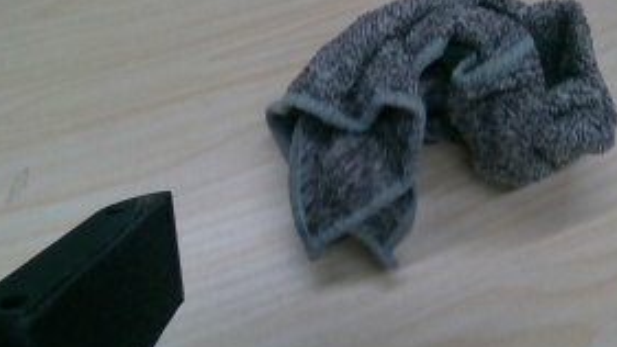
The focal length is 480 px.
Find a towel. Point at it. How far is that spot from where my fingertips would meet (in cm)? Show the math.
Where the fingertips would meet: pixel (412, 211), depth ≈ 11.2 cm
Towel: pixel (453, 104), depth ≈ 18.9 cm
Forward = object depth − fingertip depth = 18.9 − 11.2 = 7.7 cm
Right of the fingertips ≈ 2.4 cm
Down from the fingertips ≈ -3.8 cm
Total distance = √(forward² + right² + down²) = √(7.7² + 2.4² + (-3.8)²) = 8.9 cm
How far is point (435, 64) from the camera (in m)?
0.188
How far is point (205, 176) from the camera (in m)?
0.203
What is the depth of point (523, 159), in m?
0.182
